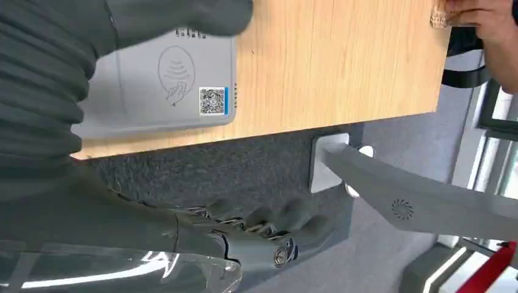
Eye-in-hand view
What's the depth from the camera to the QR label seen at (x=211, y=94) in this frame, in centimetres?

20.5 centimetres

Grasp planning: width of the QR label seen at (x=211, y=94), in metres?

0.020 metres

